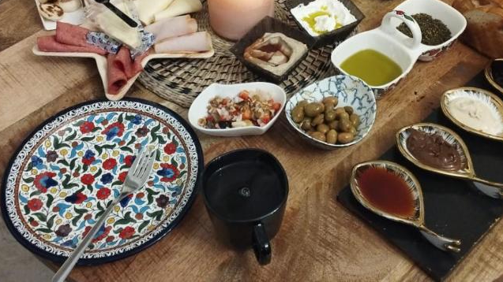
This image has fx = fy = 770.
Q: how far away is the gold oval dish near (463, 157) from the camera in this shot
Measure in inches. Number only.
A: 38.8
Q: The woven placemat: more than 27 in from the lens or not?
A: yep
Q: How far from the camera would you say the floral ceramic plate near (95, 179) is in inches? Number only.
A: 39.4
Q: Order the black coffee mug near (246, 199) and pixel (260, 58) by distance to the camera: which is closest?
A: black coffee mug near (246, 199)
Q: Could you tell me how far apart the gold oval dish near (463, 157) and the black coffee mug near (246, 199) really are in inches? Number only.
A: 11.3
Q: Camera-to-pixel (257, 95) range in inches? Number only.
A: 42.1
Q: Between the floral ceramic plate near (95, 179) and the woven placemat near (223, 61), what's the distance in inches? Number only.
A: 10.6
